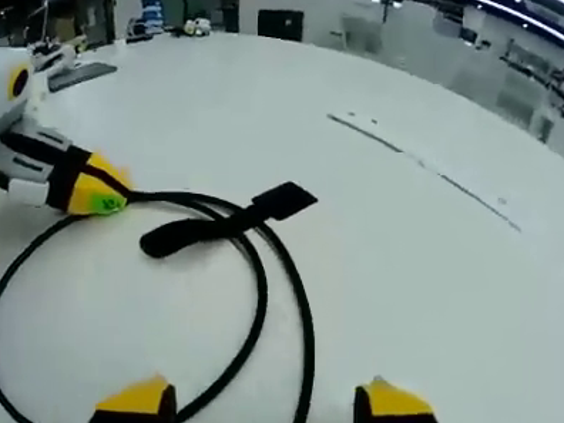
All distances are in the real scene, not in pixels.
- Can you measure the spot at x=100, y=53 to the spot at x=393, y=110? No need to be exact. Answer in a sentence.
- From the spot at x=100, y=53 to the spot at x=393, y=110 it is 1220 millimeters.
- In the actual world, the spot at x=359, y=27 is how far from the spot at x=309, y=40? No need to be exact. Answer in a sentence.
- The spot at x=359, y=27 and the spot at x=309, y=40 sit about 544 millimeters from each other.
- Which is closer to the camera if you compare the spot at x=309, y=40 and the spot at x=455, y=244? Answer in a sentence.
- In the comparison between the spot at x=309, y=40 and the spot at x=455, y=244, the closer to the camera is the spot at x=455, y=244.
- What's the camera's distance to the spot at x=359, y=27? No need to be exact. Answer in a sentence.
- From where the picture was taken, the spot at x=359, y=27 is about 2090 millimeters away.
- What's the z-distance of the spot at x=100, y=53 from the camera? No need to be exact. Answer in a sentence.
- Looking through the camera, the spot at x=100, y=53 is about 1000 millimeters away.
